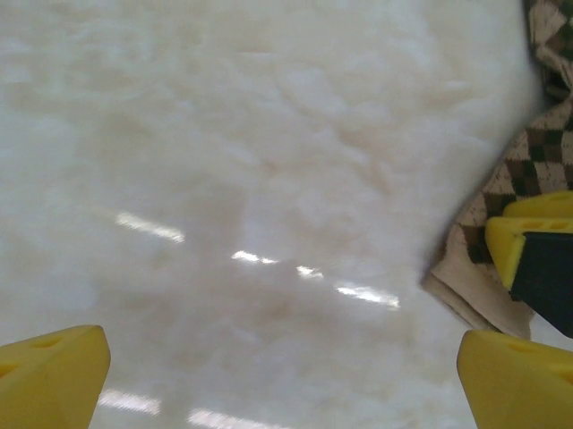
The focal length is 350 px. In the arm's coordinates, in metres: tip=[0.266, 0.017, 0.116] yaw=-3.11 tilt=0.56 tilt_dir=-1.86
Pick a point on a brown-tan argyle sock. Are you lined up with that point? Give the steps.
Brown-tan argyle sock: at (535, 165)
Where the gripper would land: (246, 292)
Offset right in the picture ≈ 0.187 m
Offset up in the picture ≈ 0.077 m
Picture right, in the arm's axes = (cos(yaw), sin(yaw)) = (cos(-3.11), sin(-3.11)) = (-1.000, -0.032)
Picture up, in the arm's axes = (-sin(yaw), cos(yaw)) = (0.032, -1.000)
Move = offset right × picture right + offset up × picture up = 0.187 × (-1.000, -0.032) + 0.077 × (0.032, -1.000) = (-0.185, -0.083) m
New position = tip + move = (0.266, 0.017) + (-0.185, -0.083) = (0.081, -0.066) m
Length of the move = √((-0.185)² + (-0.083)²) = 0.203 m
Lined up (within 0.02 m)? 0.203 ≥ 0.02, so no
